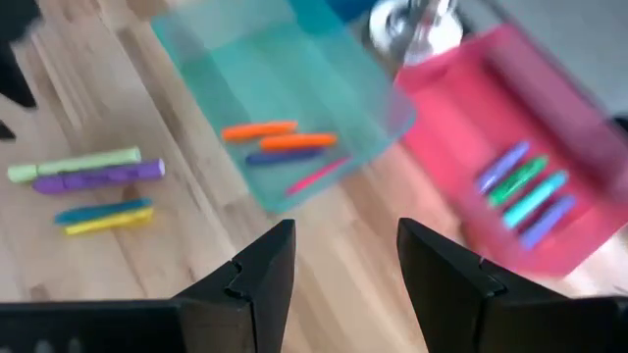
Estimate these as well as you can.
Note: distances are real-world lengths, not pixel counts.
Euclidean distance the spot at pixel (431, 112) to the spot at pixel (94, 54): 42.5 centimeters
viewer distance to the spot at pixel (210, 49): 40.8 centimeters
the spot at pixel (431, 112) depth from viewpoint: 40.5 centimeters
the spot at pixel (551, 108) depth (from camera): 39.1 centimeters
